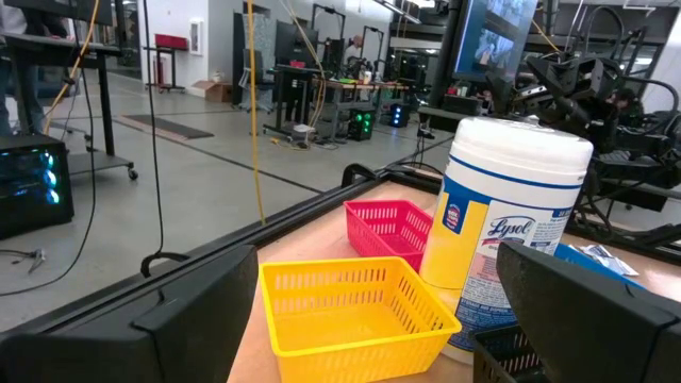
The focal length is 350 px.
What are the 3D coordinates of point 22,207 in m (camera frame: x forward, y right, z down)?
(1.604, -1.509, 0.060)

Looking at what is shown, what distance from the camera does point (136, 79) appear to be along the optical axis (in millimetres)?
4690

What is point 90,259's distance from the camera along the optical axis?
58.80 inches

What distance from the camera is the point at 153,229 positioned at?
1.785 metres

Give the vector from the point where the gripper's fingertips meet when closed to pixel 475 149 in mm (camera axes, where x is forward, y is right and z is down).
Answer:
(138, 85, -52)

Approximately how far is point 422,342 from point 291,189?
2144mm

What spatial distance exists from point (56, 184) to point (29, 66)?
29.49 inches

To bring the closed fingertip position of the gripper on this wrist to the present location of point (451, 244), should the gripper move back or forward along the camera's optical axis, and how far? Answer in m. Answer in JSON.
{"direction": "forward", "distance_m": 0.169}

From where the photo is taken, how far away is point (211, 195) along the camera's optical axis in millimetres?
2164

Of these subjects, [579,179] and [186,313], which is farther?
[579,179]

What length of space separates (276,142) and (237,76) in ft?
5.666

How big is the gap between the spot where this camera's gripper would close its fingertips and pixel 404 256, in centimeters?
28.1

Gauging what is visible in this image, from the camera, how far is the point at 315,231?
52.6cm

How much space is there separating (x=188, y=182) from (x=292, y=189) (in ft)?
2.268

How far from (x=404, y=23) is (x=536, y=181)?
4.791 metres

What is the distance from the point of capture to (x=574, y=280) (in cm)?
7.5

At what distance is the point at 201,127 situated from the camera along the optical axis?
141.71 inches

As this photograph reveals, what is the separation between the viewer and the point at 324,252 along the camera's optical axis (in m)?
0.470

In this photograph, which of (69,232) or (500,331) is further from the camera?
(69,232)

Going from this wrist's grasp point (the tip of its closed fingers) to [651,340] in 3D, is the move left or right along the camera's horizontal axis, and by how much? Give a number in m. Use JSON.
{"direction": "right", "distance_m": 0.042}

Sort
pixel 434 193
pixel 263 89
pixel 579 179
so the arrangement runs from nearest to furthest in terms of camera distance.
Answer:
pixel 579 179 → pixel 434 193 → pixel 263 89

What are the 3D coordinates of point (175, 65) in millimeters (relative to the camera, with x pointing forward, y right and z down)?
(4756, -2343, -1807)

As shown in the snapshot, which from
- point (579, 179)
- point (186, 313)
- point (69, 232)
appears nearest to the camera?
point (186, 313)

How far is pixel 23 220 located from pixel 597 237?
2222 millimetres

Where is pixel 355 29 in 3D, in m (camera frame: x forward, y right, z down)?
(4.414, 0.160, -2.137)

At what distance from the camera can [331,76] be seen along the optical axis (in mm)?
3819

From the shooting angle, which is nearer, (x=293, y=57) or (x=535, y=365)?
(x=535, y=365)
